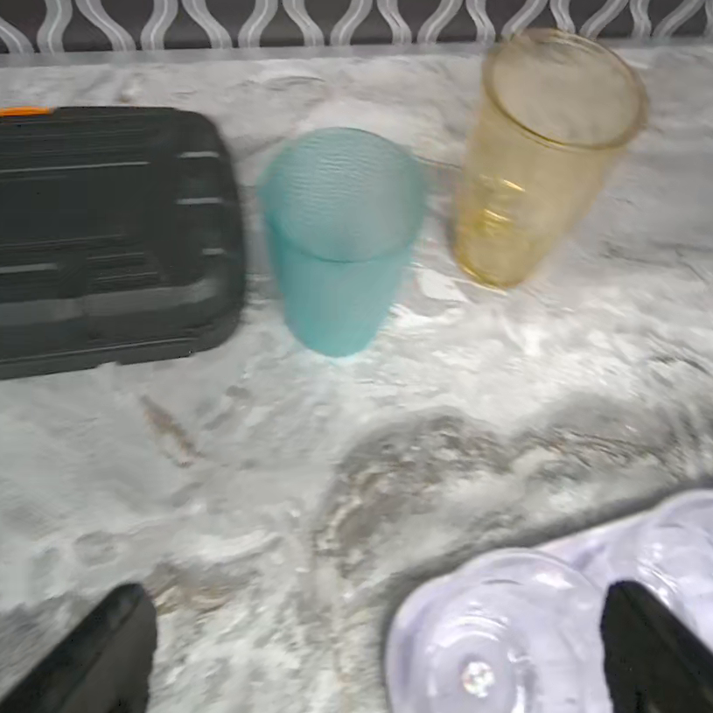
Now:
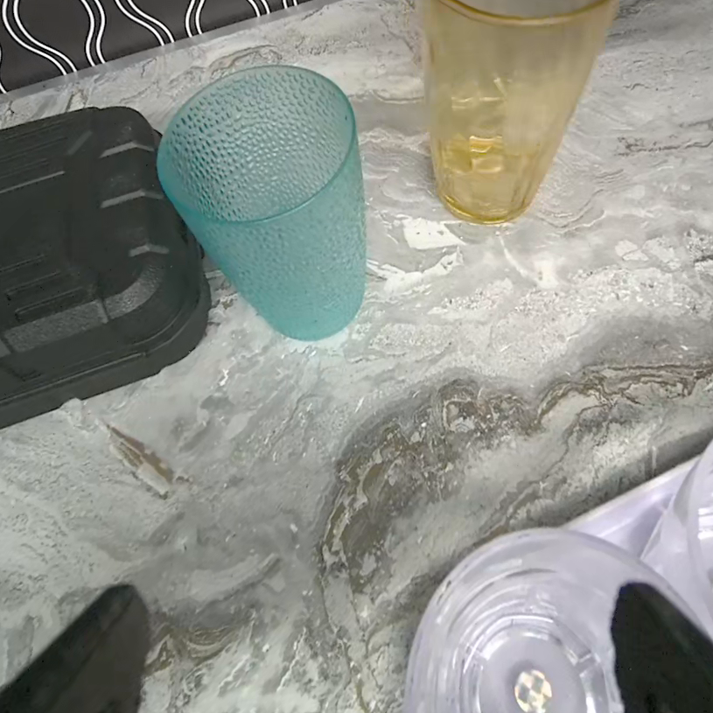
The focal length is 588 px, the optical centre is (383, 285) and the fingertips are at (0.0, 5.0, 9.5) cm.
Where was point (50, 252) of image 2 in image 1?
[128, 233]
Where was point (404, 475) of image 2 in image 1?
[394, 487]
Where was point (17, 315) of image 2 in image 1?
[96, 283]
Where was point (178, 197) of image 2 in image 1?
[278, 225]
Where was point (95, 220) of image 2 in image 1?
[172, 214]
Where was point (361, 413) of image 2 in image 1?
[364, 427]
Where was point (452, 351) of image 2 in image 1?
[447, 391]
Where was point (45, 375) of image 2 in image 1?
[104, 340]
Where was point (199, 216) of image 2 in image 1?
[288, 245]
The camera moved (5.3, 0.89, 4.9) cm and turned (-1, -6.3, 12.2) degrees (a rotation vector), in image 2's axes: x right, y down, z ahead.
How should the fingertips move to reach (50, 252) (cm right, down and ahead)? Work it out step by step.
In image 1: (128, 233)
Lens distortion: small
Corrected for the turn = (128, 233) rotated by (1, 6.3, -12.2) degrees = (195, 271)
Disparity in x = 195 − 50 = 145 px
Pixels from centre = 195 − 383 = -188 px
Depth = (focal length × move right − pixels from centre × move ahead) ÷ disparity = (588 × 5.3 − (-188) × 4.9) ÷ 145 = (3116.4 − (-921.2)) ÷ 145 = 4037.6 ÷ 145 = 27.8 cm
Right of the camera ≈ -15.7 cm
Down from the camera ≈ -1.4 cm
Offset = (right, down, depth) − fingertips = (-15.7, -1.4, 27.8) − (0.0, 5.0, 9.5) = (-15.7, -6.4, 18.3) cm
Between the fingers? no
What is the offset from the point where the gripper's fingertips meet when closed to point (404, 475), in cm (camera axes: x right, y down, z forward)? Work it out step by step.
In image 1: (394, 487)
Lens distortion: small
Corrected for the turn = (394, 487) rotated by (1, 6.3, -12.2) degrees = (500, 464)
Disparity in x = 500 − 404 = 96 px
Pixels from centre = 500 − 383 = 117 px
Depth = (focal length × move right − pixels from centre × move ahead) ÷ disparity = (588 × 5.3 − 117 × 4.9) ÷ 96 = (3116.4 − 573.3) ÷ 96 = 2543.1 ÷ 96 = 26.5 cm
Right of the camera ≈ 1.0 cm
Down from the camera ≈ 8.1 cm
Offset = (right, down, depth) − fingertips = (1.0, 8.1, 26.5) − (0.0, 5.0, 9.5) = (1.0, 3.1, 17.0) cm
Between the fingers? no
